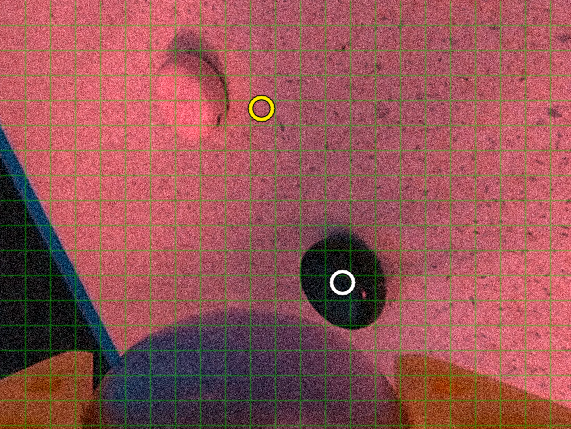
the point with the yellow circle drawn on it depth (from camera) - 31.2 centimeters.
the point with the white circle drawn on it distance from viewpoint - 29.9 centimeters.
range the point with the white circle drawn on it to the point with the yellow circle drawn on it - 10.0 centimeters.
